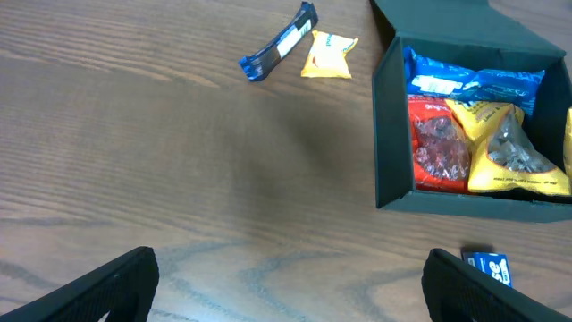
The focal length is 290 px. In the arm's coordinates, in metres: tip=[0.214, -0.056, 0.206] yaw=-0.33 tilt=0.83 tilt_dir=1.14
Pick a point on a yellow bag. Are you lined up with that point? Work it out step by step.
Yellow bag: at (479, 115)
Spot straight below the gripper: (264, 269)
Gap right in the image ≈ 0.243 m
Gap up in the image ≈ 0.170 m
Image right, in the arm's axes = (cos(yaw), sin(yaw)) = (cos(-0.33), sin(-0.33)) = (0.946, -0.324)
Image up, in the arm's axes = (-sin(yaw), cos(yaw)) = (0.324, 0.946)
Move = gap right * image right + gap up * image up = 0.243 * (0.946, -0.324) + 0.170 * (0.324, 0.946) = (0.285, 0.082) m
Target = tip + move = (0.214, -0.056) + (0.285, 0.082) = (0.499, 0.026) m
Distance to move = sqrt(0.285^2 + 0.082^2) = 0.297 m
Lined up (within 0.02 m)? 0.297 >= 0.02, so no
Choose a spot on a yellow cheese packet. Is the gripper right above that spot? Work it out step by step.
Yellow cheese packet: at (326, 65)
Spot straight below the gripper: (264, 269)
Gap right in the image ≈ 0.069 m
Gap up in the image ≈ 0.241 m
Image right, in the arm's axes = (cos(yaw), sin(yaw)) = (cos(-0.33), sin(-0.33)) = (0.946, -0.324)
Image up, in the arm's axes = (-sin(yaw), cos(yaw)) = (0.324, 0.946)
Move = gap right * image right + gap up * image up = 0.069 * (0.946, -0.324) + 0.241 * (0.324, 0.946) = (0.143, 0.206) m
Target = tip + move = (0.214, -0.056) + (0.143, 0.206) = (0.357, 0.150) m
Distance to move = sqrt(0.143^2 + 0.206^2) = 0.251 m
Lined up (within 0.02 m)? 0.251 >= 0.02, so no
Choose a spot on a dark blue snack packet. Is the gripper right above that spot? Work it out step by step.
Dark blue snack packet: at (256, 63)
Spot straight below the gripper: (264, 269)
Gap right in the image ≈ -0.018 m
Gap up in the image ≈ 0.236 m
Image right, in the arm's axes = (cos(yaw), sin(yaw)) = (cos(-0.33), sin(-0.33)) = (0.946, -0.324)
Image up, in the arm's axes = (-sin(yaw), cos(yaw)) = (0.324, 0.946)
Move = gap right * image right + gap up * image up = -0.018 * (0.946, -0.324) + 0.236 * (0.324, 0.946) = (0.059, 0.229) m
Target = tip + move = (0.214, -0.056) + (0.059, 0.229) = (0.273, 0.173) m
Distance to move = sqrt(0.059^2 + 0.229^2) = 0.236 m
Lined up (within 0.02 m)? 0.236 >= 0.02, so no
